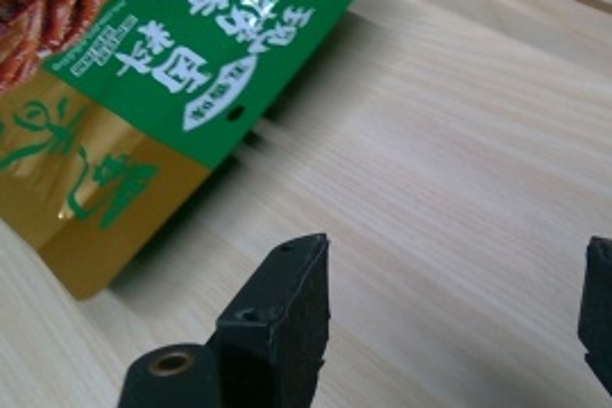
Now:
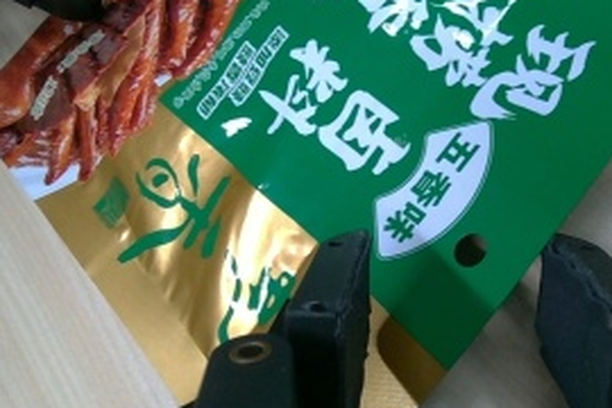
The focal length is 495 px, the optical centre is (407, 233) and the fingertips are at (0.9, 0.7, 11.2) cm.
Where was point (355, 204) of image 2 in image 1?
[173, 108]
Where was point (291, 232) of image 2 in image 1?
[127, 130]
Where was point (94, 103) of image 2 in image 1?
out of view
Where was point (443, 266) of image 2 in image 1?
[219, 124]
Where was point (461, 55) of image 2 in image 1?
[247, 26]
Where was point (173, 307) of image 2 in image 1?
[34, 191]
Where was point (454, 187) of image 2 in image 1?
[232, 88]
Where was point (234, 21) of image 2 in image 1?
[100, 15]
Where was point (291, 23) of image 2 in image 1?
[140, 13]
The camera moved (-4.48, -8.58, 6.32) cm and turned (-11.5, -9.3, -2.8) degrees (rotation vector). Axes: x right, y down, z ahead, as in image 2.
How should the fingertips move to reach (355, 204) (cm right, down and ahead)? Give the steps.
Same point in image 1: (173, 108)
Lens distortion: small
Without the rotation = (173, 108) rotated by (11.5, 9.3, 2.8) degrees = (261, -3)
Disparity in y = -3 − 204 = -207 px
Pixels from centre = -3 − 233 = -236 px
Depth = (focal length × move down − pixels from centre × move ahead) / disparity = (495 × (-8.58) − (-236) × 6.32) / (-207) = (-4247.1 − (-1491.52)) / (-207) = -2755.58 / (-207) = 13.3 cm
Right of the camera = (x − centre x) × depth / focal length = (355 − 407) × 13.3 / 495 = -1.4 cm
Down from the camera = (y − centre y) × depth / focal length = (204 − 233) × 13.3 / 495 = -0.8 cm
Offset = (right, down, depth) − fingertips = (-1.4, -0.8, 13.3) − (0.9, 0.7, 11.2) = (-2.3, -1.5, 2.1) cm
Between the fingers? no
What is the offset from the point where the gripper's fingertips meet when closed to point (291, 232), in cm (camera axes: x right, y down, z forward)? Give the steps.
Same point in image 1: (127, 130)
Lens distortion: small
Without the rotation = (127, 130) rotated by (11.5, 9.3, 2.8) degrees = (219, 21)
Disparity in y = 21 − 232 = -211 px
Pixels from centre = 21 − 233 = -212 px
Depth = (focal length × move down − pixels from centre × move ahead) / disparity = (495 × (-8.58) − (-212) × 6.32) / (-211) = (-4247.1 − (-1339.84)) / (-211) = -2907.26 / (-211) = 13.8 cm
Right of the camera = (x − centre x) × depth / focal length = (291 − 407) × 13.8 / 495 = -3.2 cm
Down from the camera = (y − centre y) × depth / focal length = (232 − 233) × 13.8 / 495 = 0.0 cm
Offset = (right, down, depth) − fingertips = (-3.2, 0.0, 13.8) − (0.9, 0.7, 11.2) = (-4.1, -0.7, 2.6) cm
Between the fingers? no
